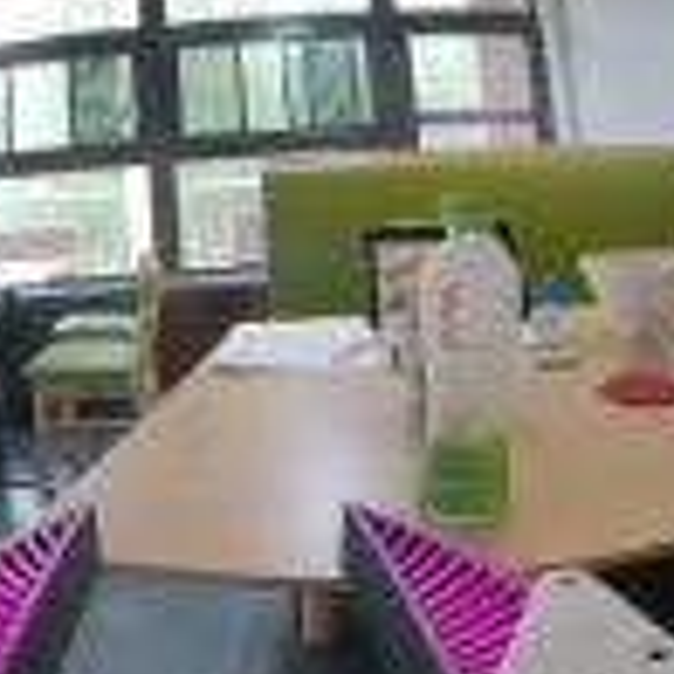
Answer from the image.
**distance from camera to the green sofa seen at [553, 209]?**
1.46m

**Work out how far the light wooden table seen at [244, 471] is from the green sofa seen at [553, 209].**
1.27m

**Tell me: the light wooden table seen at [244, 471] or the spot at pixel [244, 237], which is nearer the camera?**
the light wooden table seen at [244, 471]

**How far from the spot at pixel [17, 92] is the spot at pixel [44, 312]?**
1.29m

**Can you tell how far the spot at pixel [244, 422] is from the camera?**
0.54m

